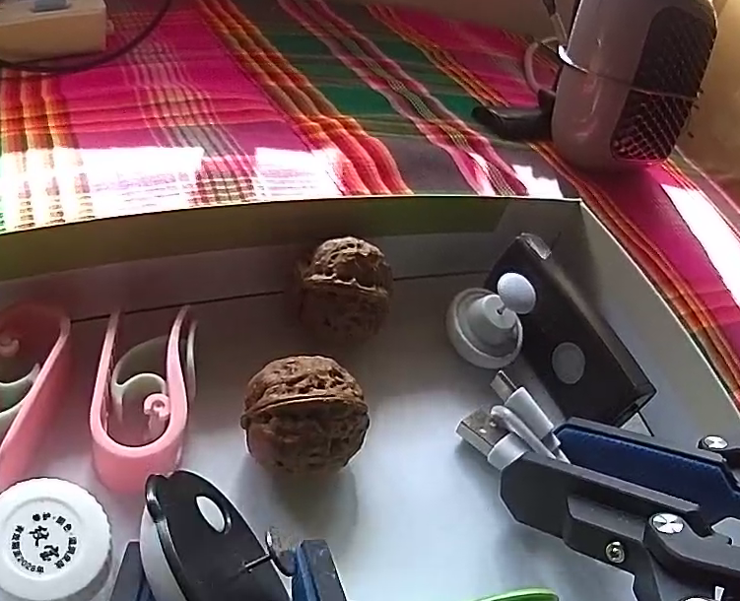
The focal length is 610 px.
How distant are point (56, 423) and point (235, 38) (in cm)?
28.0

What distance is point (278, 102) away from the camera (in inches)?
11.13

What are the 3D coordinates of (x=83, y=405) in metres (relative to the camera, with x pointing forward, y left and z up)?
(0.134, 0.069, -0.025)

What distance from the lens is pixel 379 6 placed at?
0.47 m

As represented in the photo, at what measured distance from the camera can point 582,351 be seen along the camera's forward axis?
0.18m

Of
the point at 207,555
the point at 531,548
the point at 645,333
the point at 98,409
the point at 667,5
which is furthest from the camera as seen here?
the point at 667,5

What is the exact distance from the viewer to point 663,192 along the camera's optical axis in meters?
0.37

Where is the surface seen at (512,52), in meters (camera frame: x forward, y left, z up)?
(0.477, -0.129, 0.210)

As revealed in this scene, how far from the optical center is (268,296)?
17.9 cm

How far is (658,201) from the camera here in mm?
353

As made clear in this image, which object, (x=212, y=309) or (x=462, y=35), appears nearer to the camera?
(x=212, y=309)

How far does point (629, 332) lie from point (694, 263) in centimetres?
14.5

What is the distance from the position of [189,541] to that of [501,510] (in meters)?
0.09

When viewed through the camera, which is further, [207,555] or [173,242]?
[173,242]

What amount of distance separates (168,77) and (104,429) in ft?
0.71

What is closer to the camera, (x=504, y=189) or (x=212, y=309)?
(x=212, y=309)

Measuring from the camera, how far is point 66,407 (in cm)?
13.1

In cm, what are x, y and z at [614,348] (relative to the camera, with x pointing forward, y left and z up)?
(17.5, -7.5, -1.2)

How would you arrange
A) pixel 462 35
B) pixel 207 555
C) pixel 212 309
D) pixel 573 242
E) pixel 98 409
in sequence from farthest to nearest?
pixel 462 35 > pixel 573 242 > pixel 212 309 > pixel 98 409 > pixel 207 555

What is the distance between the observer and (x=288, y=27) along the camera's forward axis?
14.69 inches

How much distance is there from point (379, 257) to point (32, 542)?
112 mm

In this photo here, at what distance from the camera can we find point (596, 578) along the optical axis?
5.85 inches
